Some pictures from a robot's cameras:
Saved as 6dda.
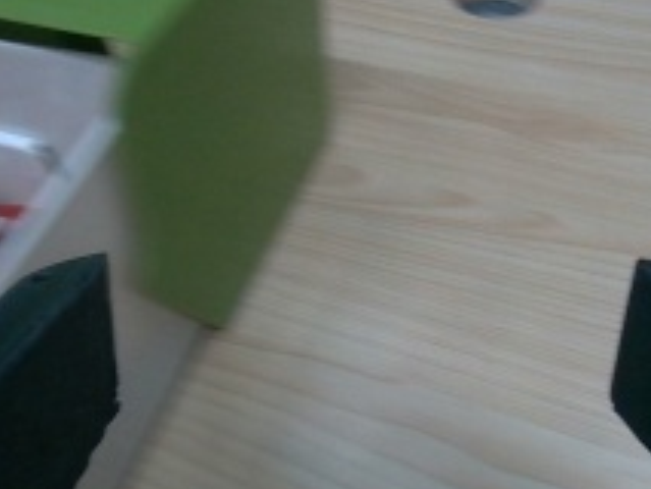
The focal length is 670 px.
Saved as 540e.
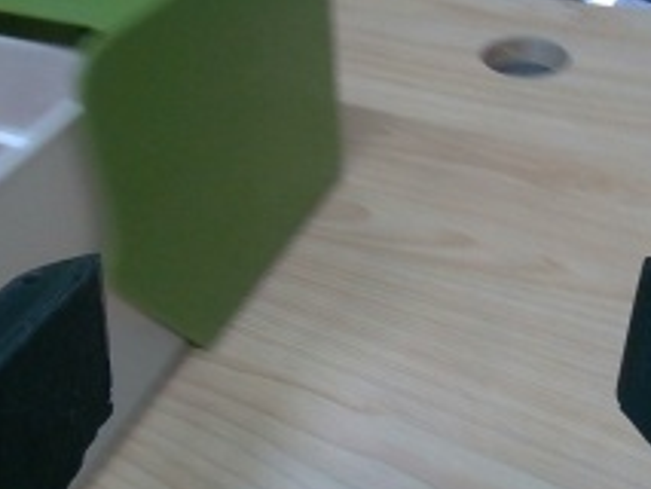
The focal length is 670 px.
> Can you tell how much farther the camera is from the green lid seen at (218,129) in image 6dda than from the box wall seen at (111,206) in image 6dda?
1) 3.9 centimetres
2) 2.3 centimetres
1
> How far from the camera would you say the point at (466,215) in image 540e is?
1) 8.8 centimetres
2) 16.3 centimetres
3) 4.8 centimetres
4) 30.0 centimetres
4
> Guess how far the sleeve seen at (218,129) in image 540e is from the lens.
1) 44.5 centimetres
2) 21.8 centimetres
2
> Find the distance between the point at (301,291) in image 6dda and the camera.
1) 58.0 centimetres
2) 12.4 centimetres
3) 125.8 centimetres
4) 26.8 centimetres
4
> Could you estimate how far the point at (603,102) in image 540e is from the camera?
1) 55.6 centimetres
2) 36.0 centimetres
2
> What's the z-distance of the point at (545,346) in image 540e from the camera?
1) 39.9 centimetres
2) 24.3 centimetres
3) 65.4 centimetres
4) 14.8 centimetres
2
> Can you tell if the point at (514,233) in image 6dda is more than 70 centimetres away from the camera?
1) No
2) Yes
1
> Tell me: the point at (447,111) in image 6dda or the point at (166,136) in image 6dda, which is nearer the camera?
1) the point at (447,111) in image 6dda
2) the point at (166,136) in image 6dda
2
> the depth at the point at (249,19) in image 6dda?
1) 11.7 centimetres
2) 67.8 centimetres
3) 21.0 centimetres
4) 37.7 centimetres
3
